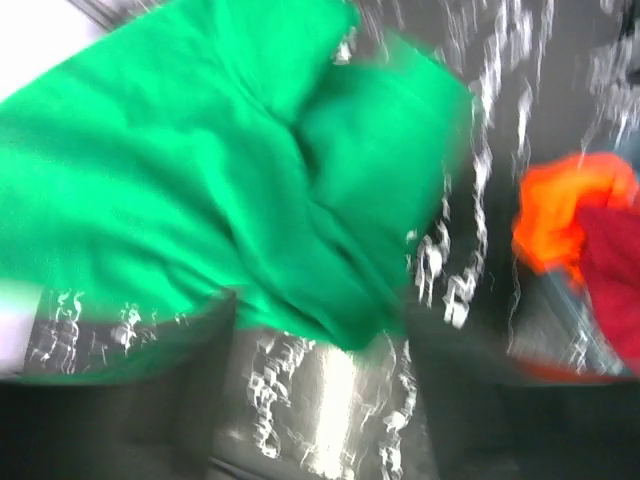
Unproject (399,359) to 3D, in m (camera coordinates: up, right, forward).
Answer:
(-0.124, 0.081, 0.420)

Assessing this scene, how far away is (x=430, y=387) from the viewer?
0.311 ft

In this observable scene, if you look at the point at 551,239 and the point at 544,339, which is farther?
the point at 544,339

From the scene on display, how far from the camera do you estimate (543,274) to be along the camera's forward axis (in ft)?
1.237

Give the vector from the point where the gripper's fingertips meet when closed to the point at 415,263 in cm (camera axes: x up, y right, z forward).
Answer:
(-0.2, 10.2, 27.9)

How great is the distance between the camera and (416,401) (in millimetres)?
105

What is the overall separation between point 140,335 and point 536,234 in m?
0.528

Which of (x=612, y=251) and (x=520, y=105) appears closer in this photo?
(x=612, y=251)

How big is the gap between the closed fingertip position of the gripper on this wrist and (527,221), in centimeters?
25.1

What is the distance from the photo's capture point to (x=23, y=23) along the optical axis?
0.679m

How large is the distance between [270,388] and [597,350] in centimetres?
34.5

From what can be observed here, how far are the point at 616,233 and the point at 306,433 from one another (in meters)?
0.364

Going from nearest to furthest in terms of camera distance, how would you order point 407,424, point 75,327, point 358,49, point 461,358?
point 461,358 < point 407,424 < point 358,49 < point 75,327

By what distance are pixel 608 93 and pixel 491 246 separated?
0.185 m

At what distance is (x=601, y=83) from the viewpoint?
0.383 metres

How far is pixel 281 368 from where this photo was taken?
18.59 inches

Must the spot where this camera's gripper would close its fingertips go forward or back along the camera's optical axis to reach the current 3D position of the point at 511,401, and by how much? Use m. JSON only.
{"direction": "back", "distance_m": 0.097}

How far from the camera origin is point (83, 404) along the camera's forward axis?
0.046 meters

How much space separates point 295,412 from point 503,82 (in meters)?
0.438

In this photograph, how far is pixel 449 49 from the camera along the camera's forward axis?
45.0 cm

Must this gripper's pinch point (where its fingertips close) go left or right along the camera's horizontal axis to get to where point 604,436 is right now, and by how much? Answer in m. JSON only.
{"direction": "right", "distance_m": 0.031}

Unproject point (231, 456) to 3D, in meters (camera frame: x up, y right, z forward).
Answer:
(-0.262, -0.115, 0.481)

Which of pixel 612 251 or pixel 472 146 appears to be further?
pixel 472 146

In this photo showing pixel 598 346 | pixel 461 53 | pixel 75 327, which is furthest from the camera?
pixel 75 327

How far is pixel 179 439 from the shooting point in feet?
0.242

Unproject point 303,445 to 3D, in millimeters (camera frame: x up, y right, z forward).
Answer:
(-231, -24, 447)

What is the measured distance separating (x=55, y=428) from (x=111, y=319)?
0.635 m
